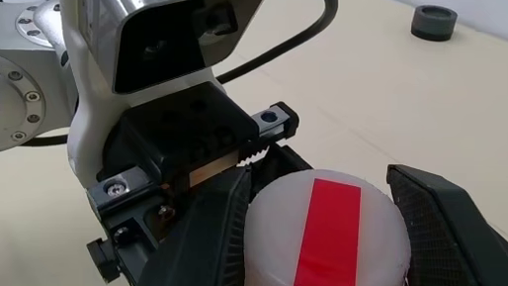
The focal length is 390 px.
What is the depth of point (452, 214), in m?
0.071
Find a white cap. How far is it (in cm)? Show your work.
Pixel: (325, 235)
Opposite edges: (245, 260), (409, 260)
Span in the image = 409 - 245 = 164 px
Actual span ≈ 3.4 cm
Depth = focal length · actual span / span in the image = 390 · 3.4 / 164 = 8.1 cm
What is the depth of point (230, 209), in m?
0.077
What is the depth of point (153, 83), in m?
0.119
